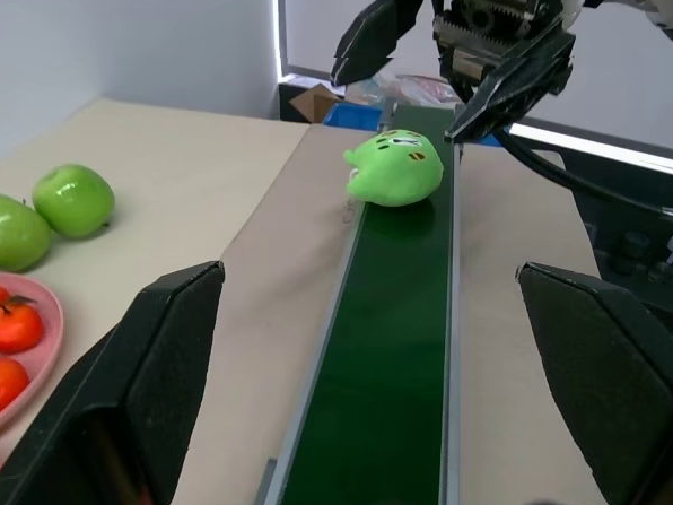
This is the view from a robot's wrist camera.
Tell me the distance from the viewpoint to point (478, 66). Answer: From the viewpoint of this photo, point (478, 66) is 8.8 inches away.
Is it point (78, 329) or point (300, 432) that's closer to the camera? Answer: Comparing point (78, 329) with point (300, 432), the nearer to the camera is point (300, 432).
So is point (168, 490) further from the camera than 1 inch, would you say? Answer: Yes
